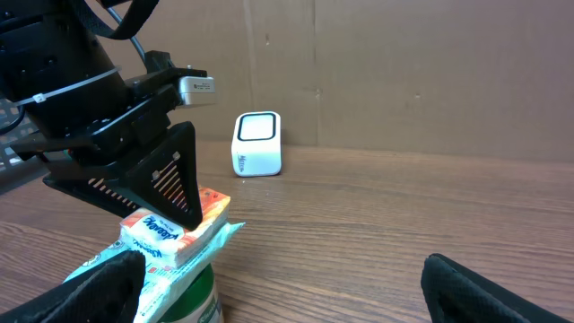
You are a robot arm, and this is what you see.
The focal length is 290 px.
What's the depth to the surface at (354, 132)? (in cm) About 61.4 centimeters
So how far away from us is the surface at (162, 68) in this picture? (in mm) About 227 millimeters
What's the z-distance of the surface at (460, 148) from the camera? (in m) About 0.558 meters
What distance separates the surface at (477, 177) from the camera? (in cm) About 48.4 centimeters
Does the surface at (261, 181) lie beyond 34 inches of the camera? Nope
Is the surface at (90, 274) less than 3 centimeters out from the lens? Nope
